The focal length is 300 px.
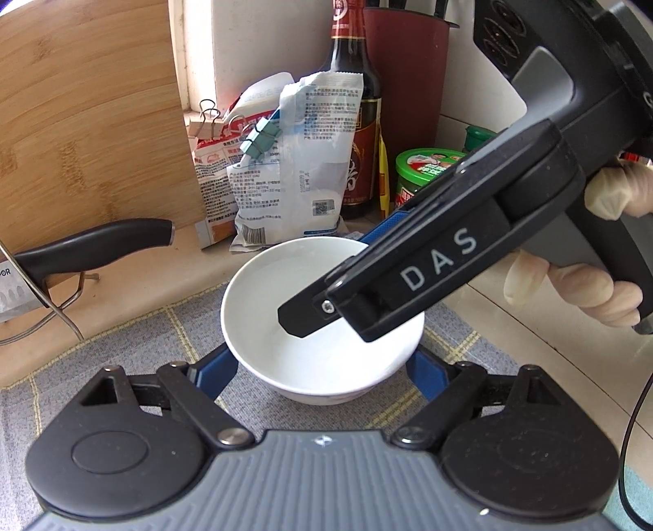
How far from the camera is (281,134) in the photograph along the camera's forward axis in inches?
9.19

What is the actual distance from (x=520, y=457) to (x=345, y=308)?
0.059m

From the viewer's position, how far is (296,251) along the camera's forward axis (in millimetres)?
201

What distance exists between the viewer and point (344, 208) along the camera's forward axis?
315 mm

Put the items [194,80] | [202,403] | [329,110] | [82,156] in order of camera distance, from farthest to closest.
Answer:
[194,80] → [329,110] → [82,156] → [202,403]

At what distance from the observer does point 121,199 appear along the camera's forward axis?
7.32 inches

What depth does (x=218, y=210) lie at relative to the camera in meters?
0.270

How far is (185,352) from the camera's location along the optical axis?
0.193 m

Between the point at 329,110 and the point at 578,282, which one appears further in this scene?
the point at 329,110

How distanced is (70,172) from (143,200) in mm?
67

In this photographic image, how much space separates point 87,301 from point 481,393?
307mm

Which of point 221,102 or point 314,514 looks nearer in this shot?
point 314,514

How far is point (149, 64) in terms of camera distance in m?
0.164

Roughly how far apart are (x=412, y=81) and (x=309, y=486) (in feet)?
1.130

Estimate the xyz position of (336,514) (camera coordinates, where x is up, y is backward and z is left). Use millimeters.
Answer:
(-40, -39, -2)

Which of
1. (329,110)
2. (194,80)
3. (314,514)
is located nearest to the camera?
(314,514)

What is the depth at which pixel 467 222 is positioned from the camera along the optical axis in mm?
61

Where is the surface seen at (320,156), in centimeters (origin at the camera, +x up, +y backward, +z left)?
(10.0, -24.7, 0.3)

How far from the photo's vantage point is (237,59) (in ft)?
0.833

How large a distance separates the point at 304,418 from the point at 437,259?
136 millimetres

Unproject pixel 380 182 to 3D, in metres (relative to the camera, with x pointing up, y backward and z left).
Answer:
(0.083, -0.267, -0.051)

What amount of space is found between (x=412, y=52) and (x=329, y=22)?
0.114 metres
